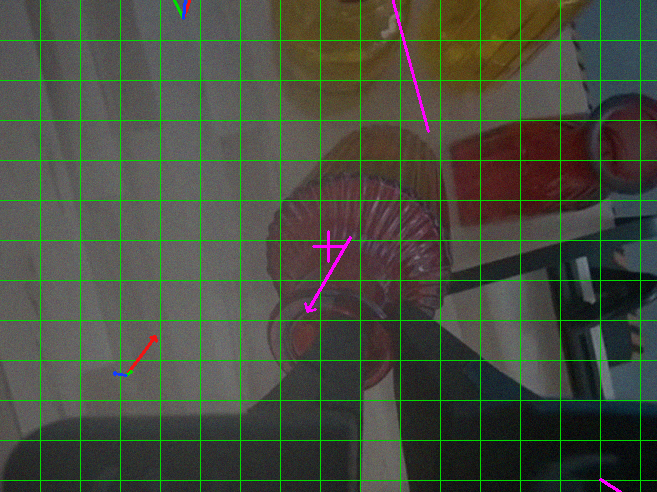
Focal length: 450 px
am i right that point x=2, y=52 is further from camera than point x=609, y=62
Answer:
No.
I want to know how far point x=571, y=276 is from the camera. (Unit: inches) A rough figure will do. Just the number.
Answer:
16
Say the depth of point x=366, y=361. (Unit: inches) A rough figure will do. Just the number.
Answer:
4
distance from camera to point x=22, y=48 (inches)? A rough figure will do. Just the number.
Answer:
15
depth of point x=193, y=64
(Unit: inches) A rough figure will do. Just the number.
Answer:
15
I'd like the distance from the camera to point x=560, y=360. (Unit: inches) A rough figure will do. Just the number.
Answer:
17
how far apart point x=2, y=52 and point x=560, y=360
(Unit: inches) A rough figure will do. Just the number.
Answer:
23
